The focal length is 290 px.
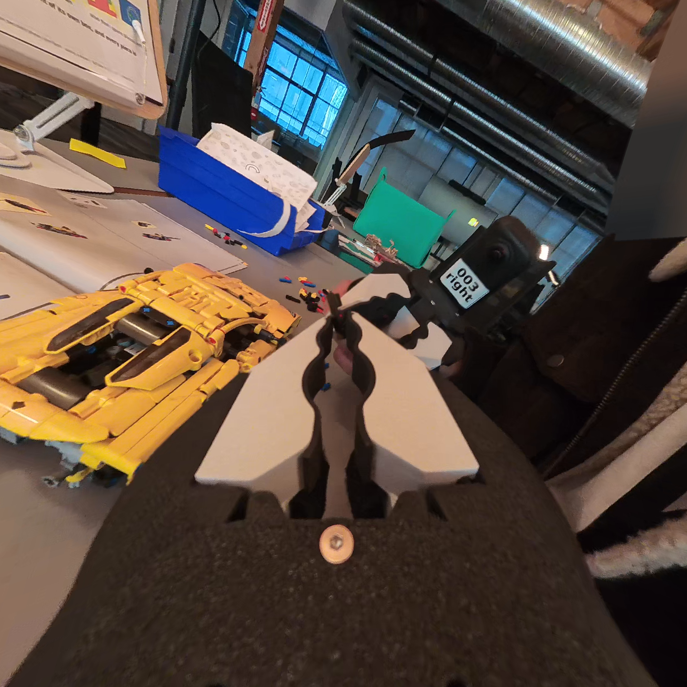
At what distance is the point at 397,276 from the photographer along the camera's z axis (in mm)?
236

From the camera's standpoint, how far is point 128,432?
5.21 inches

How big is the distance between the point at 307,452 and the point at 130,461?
0.102 metres

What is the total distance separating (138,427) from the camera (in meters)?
0.136

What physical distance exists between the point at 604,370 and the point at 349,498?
248 millimetres

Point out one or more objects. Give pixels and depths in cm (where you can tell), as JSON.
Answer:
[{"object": "yellow lego car", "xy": [126, 357]}, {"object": "bench", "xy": [44, 557], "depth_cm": 12.3}]

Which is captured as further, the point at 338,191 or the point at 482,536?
the point at 338,191

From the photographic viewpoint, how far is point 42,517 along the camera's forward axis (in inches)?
5.18

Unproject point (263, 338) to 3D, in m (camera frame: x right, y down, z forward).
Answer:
(-0.070, -0.004, 0.252)

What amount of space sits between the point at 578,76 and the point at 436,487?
162.59 inches

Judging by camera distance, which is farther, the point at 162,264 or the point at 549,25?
the point at 549,25

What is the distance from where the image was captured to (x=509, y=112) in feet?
14.338

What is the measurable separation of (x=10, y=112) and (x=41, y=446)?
12.069 feet

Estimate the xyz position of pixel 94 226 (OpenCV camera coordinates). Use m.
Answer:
(-0.277, -0.130, 0.321)

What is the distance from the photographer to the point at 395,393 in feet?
0.285

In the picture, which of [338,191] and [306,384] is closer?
[306,384]

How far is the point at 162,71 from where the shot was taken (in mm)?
415

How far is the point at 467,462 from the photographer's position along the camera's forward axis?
0.221 ft
